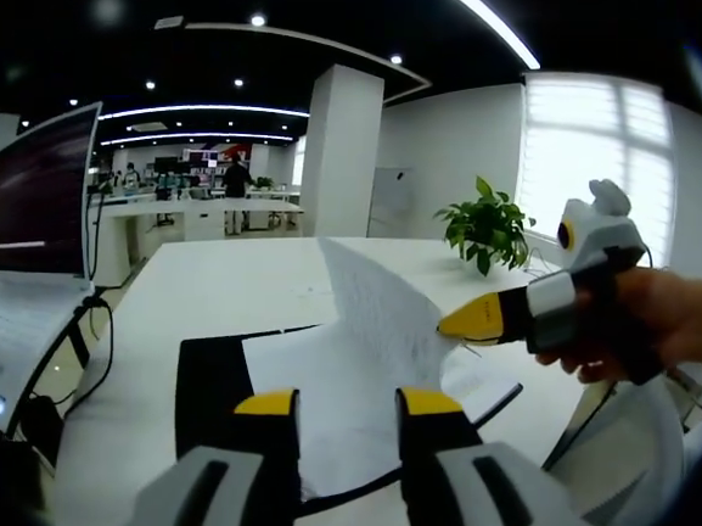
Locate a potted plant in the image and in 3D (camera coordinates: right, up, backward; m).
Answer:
[486, 224], at (0.509, 0.148, -0.866)

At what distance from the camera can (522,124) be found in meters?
1.941

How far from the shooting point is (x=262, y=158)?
6.301 m

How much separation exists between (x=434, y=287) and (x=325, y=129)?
2.561 meters

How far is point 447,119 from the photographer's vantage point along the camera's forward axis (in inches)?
111.35

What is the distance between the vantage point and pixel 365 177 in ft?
10.199

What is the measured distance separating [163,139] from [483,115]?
7.105 meters

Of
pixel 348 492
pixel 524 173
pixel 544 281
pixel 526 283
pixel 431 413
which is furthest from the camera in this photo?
pixel 524 173

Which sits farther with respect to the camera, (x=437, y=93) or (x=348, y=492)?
(x=437, y=93)

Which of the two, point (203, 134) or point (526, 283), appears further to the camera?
point (203, 134)

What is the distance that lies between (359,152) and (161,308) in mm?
2942

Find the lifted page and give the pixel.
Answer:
(370,334)

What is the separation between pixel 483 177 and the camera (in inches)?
97.62

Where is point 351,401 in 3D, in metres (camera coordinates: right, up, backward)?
(0.000, -0.175, -0.292)

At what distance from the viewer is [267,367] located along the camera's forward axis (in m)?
0.338

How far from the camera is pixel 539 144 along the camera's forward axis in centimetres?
184.5

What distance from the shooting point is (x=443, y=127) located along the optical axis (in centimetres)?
290.2

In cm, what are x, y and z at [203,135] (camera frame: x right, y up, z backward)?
(-382.8, 337.6, -530.9)

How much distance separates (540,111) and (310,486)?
3093 millimetres
